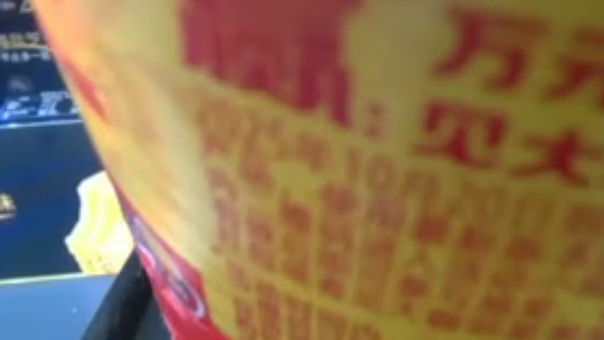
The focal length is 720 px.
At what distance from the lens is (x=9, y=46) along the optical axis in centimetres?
49.5

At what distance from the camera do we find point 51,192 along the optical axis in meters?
0.361

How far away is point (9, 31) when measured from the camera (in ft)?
1.602

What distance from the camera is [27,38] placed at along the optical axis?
49.2 centimetres

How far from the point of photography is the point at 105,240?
0.383 meters

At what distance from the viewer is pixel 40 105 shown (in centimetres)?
35.1
